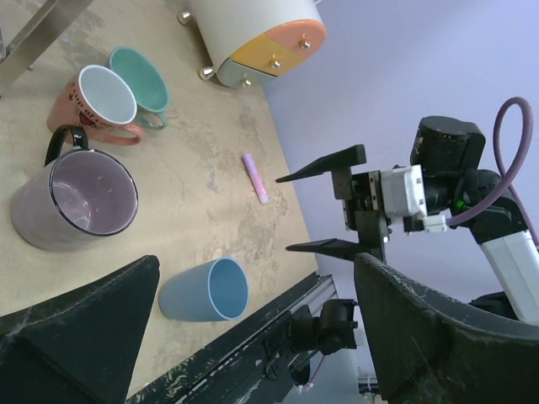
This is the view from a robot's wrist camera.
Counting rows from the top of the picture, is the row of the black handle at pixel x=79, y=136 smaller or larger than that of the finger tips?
smaller
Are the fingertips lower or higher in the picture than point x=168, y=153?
lower
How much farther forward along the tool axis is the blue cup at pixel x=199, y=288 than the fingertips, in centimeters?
about 11 cm
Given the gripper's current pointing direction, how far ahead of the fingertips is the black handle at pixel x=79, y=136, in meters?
about 0.19 m
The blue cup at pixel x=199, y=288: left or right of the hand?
left
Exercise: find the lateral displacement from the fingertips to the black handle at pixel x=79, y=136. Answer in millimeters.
185 mm to the left
